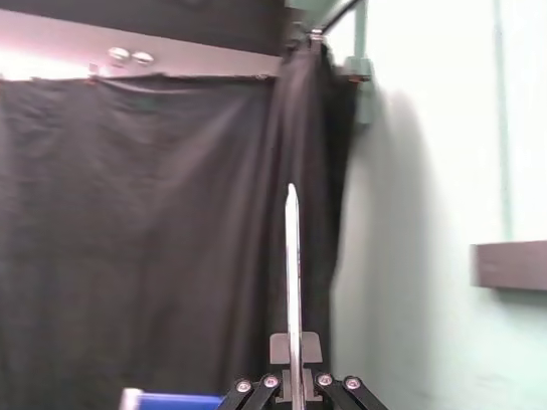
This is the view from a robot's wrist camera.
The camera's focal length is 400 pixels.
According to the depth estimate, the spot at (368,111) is 143 centimeters from the camera.
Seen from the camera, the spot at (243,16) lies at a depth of 291 centimeters.
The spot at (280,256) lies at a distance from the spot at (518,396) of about 62 centimeters.
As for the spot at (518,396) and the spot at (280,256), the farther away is the spot at (280,256).
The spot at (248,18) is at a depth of 292 centimeters.
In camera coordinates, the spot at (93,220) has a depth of 139 centimeters.
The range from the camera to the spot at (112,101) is 148 centimeters.
